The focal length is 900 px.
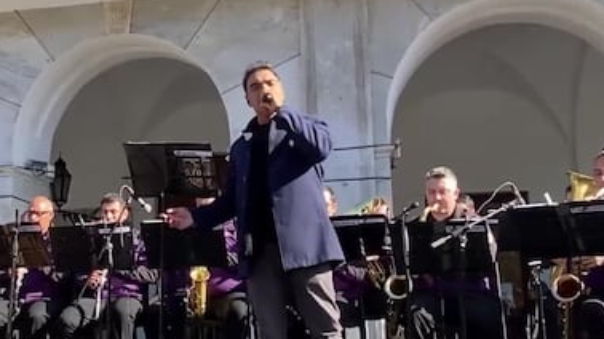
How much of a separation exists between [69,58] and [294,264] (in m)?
7.35

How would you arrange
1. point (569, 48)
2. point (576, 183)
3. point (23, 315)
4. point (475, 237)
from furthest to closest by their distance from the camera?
point (569, 48), point (576, 183), point (23, 315), point (475, 237)

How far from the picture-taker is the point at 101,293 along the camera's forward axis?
6907 mm

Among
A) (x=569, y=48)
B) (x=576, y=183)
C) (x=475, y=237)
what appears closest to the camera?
(x=475, y=237)

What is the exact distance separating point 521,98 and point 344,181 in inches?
224

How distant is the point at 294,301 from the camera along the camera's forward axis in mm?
4957

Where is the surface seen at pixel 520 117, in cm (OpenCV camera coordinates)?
(347, -83, 1500)

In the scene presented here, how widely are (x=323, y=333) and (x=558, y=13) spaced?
23.9 feet

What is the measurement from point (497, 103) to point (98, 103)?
20.9 ft

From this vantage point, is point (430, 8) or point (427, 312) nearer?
point (427, 312)

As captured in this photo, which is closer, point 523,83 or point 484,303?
point 484,303

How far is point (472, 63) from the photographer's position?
14120 millimetres

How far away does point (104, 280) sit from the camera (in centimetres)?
693

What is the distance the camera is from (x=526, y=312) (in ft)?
29.5

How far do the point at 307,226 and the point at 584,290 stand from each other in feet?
6.51

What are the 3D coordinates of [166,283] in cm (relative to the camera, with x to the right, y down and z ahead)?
(-104, 88, 687)

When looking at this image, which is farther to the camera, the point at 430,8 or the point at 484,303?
the point at 430,8

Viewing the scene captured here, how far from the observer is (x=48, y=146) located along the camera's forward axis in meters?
11.5

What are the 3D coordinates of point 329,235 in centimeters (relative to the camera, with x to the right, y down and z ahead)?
(14, 35, 479)

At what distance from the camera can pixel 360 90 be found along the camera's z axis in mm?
10282

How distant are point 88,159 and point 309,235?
33.9 ft

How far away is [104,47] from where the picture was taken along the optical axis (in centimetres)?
1122

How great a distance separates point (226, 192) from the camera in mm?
5229
